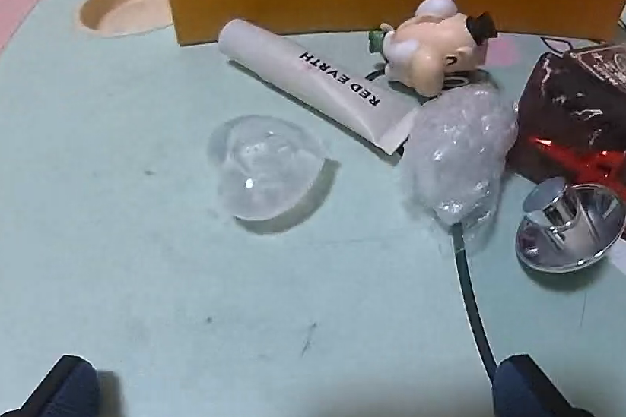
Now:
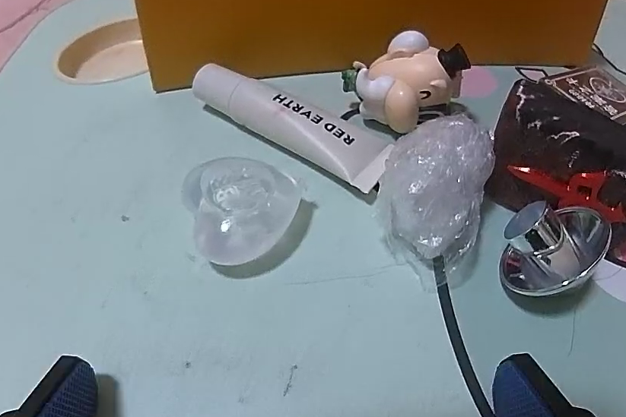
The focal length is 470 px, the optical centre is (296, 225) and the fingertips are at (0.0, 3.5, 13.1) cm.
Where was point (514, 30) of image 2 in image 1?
[542, 1]
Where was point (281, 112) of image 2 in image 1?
[308, 71]
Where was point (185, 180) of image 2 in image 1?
[210, 136]
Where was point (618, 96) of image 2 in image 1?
out of view
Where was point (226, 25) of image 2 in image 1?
out of view
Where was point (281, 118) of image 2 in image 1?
[307, 77]
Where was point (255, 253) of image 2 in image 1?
[279, 209]
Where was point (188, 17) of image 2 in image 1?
out of view
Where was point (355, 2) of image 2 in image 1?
out of view
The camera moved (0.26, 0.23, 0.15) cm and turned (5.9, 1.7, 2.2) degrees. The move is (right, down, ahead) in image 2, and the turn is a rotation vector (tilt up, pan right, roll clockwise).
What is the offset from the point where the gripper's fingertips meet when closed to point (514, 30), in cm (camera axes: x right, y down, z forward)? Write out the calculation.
Match in image 1: (542, 1)
Lens distortion: too large to triangulate
Depth by eye: about 19.4 cm
Right of the camera: about 10.5 cm
Down from the camera: about -9.4 cm
Offset = (right, down, depth) - fingertips = (10.5, -9.4, 19.4) - (0.0, 3.5, 13.1) = (10.5, -12.9, 6.3) cm
Between the fingers? no
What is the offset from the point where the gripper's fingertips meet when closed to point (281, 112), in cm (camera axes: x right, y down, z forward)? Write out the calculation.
Match in image 1: (308, 71)
Lens distortion: too large to triangulate
Depth by eye: about 15.9 cm
Right of the camera = (x - centre x) * depth / focal length = (281 - 296) * 15.9 / 470 = -0.5 cm
Down from the camera = (y - centre y) * depth / focal length = (112 - 225) * 15.9 / 470 = -3.8 cm
Offset = (right, down, depth) - fingertips = (-0.5, -3.8, 15.9) - (0.0, 3.5, 13.1) = (-0.5, -7.3, 2.8) cm
Between the fingers? no
